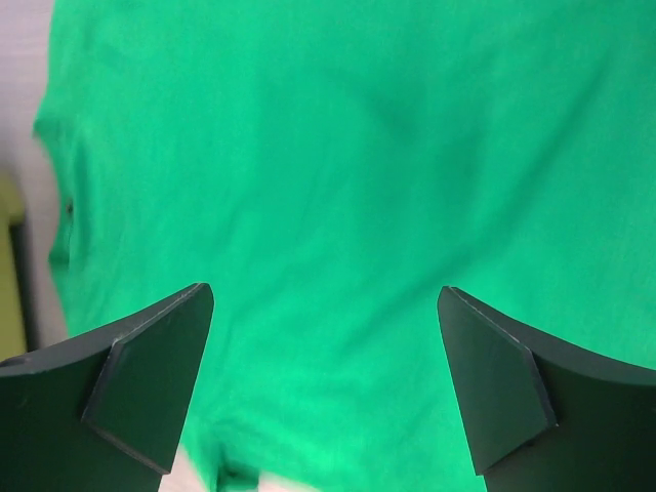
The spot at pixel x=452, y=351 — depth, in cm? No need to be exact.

Looks like 13 centimetres.

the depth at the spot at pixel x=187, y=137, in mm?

Estimated at 335 millimetres.

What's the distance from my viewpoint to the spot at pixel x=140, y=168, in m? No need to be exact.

About 0.36 metres.

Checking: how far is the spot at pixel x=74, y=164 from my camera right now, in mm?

Maybe 397 millimetres.

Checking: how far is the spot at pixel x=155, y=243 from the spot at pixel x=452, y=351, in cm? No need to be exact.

~31 centimetres

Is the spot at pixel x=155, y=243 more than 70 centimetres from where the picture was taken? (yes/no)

No.

